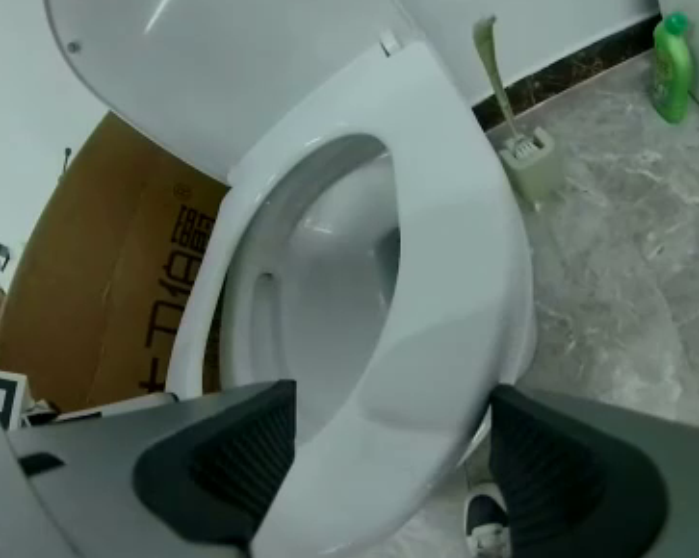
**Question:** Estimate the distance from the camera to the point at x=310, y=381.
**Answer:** 356 millimeters from the camera.

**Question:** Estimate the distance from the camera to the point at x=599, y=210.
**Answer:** 409 millimeters from the camera.

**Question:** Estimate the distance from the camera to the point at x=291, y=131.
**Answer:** 323 millimeters from the camera.

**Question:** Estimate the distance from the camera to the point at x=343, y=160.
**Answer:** 349 millimeters from the camera.

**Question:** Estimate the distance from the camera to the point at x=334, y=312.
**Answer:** 416 millimeters from the camera.

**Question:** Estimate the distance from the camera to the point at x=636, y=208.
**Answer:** 361 millimeters from the camera.

